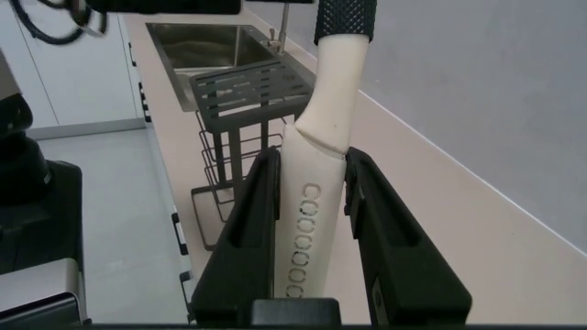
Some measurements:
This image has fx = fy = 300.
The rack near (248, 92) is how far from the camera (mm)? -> 301
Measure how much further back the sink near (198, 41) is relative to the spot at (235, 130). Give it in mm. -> 796
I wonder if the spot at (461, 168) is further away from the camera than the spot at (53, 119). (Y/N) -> N
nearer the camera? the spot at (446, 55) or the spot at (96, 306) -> spot at (446, 55)
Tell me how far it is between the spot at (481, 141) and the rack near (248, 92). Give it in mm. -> 528
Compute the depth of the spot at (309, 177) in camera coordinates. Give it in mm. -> 111
